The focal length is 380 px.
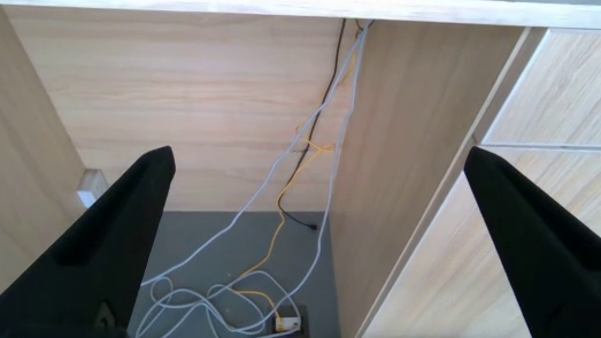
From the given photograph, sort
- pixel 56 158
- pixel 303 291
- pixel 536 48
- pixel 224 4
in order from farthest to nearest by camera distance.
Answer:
pixel 303 291 → pixel 56 158 → pixel 536 48 → pixel 224 4

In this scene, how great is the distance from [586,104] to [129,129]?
1.050 meters

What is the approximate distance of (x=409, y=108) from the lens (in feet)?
2.063

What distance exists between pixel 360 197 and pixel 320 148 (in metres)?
0.264

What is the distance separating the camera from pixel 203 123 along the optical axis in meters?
1.071

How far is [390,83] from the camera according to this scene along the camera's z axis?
0.727 metres

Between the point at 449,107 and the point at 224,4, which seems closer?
the point at 224,4

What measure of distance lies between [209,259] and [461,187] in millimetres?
963

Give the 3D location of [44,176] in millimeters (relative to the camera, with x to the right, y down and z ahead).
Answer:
(-655, 19, 966)

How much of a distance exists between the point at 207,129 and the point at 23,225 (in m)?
0.504

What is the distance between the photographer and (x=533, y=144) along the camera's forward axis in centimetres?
35.7

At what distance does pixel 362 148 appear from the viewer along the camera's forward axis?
35.71 inches

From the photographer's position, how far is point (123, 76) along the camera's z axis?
95.5 cm

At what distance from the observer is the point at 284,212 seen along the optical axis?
1.370 metres

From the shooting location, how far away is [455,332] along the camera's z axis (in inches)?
33.17

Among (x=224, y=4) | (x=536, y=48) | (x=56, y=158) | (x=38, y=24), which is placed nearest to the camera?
(x=224, y=4)

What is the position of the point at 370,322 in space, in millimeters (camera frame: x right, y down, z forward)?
(153, 332, 822)

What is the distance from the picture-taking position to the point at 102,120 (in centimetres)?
105.5

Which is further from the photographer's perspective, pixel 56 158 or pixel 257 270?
pixel 257 270

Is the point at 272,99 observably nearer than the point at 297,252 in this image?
Yes

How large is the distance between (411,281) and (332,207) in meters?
0.619

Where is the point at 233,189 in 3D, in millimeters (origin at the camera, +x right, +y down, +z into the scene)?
(-222, 69, 1283)

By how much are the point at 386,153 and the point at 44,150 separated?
854 mm
